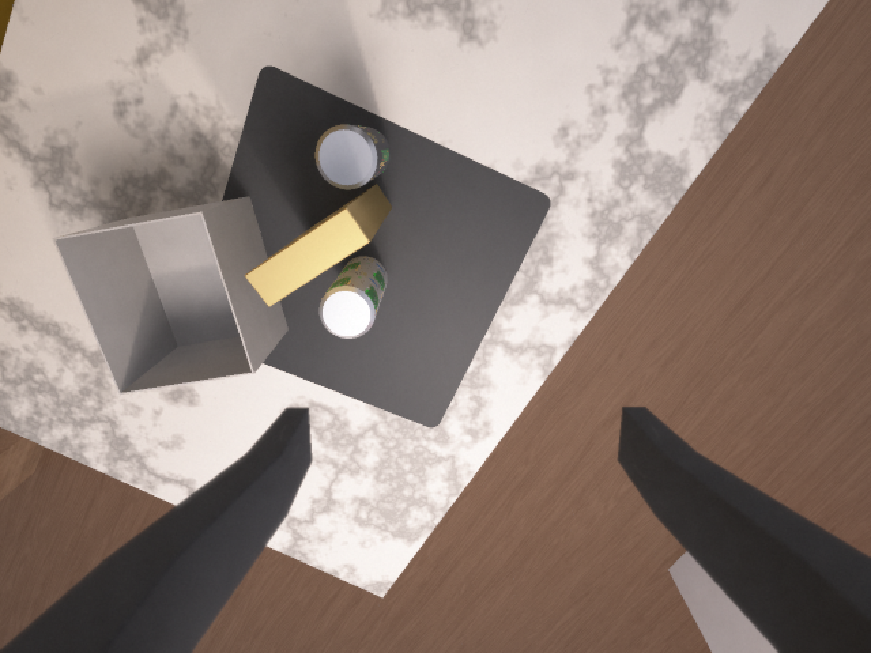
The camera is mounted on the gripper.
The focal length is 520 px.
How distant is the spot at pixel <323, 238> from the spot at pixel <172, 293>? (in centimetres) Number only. 32
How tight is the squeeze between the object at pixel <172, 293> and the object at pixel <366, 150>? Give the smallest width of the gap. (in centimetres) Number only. 11
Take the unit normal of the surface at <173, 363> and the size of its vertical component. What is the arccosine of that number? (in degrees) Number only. 90
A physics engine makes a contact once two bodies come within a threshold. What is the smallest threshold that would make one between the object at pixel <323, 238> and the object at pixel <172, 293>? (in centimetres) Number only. 5
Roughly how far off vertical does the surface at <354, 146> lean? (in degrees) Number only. 90
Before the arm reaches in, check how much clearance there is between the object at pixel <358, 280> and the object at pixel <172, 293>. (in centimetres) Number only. 8
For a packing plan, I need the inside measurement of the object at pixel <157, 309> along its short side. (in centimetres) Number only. 14
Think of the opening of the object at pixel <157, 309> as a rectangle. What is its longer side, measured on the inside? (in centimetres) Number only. 16
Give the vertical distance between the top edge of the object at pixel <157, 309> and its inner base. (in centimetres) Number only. 12
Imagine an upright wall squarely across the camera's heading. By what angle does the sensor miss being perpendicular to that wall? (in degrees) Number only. 20
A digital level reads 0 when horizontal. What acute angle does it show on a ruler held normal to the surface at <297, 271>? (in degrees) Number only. 90
